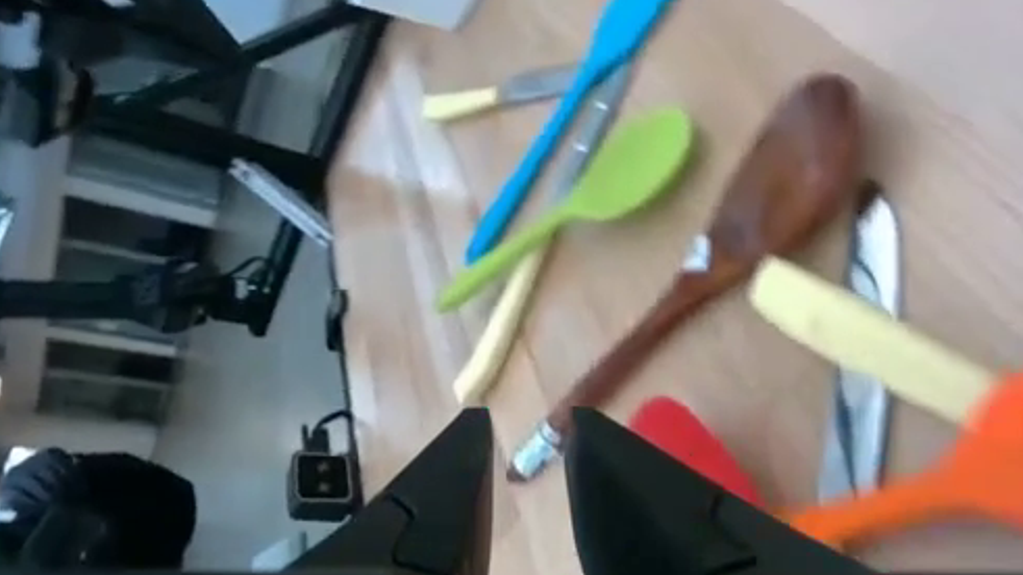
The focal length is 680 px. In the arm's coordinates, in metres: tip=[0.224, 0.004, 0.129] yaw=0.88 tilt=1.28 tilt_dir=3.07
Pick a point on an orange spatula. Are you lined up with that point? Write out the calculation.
Orange spatula: pixel (1021, 451)
Spot straight below the gripper: (948, 519)
Offset right in the picture: about 0.021 m
Offset up in the picture: about 0.009 m
Picture right, in the arm's axes = (cos(yaw), sin(yaw)) = (cos(0.88), sin(0.88)) = (0.637, 0.771)
Picture up, in the arm's axes = (-sin(yaw), cos(yaw)) = (-0.771, 0.637)
Move = offset right * picture right + offset up * picture up = 0.021 * (0.637, 0.771) + 0.009 * (-0.771, 0.637) = (0.006, 0.022) m
Target = tip + move = (0.224, 0.004) + (0.006, 0.022) = (0.230, 0.026) m
Distance to move = sqrt(0.006^2 + 0.022^2) = 0.023 m
Lined up (within 0.02 m)? 0.023 >= 0.02, so no
